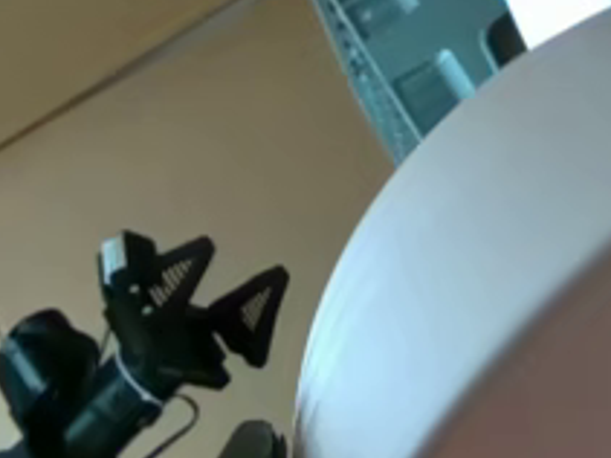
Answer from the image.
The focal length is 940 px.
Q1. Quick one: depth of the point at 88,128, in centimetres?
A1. about 110.5cm

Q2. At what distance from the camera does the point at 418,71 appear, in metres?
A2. about 0.622m

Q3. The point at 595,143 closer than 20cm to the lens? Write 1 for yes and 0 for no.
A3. 1

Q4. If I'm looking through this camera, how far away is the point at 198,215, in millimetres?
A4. about 1112mm

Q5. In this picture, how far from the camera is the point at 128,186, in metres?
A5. about 1.110m

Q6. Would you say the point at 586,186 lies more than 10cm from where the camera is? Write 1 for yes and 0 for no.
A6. 0

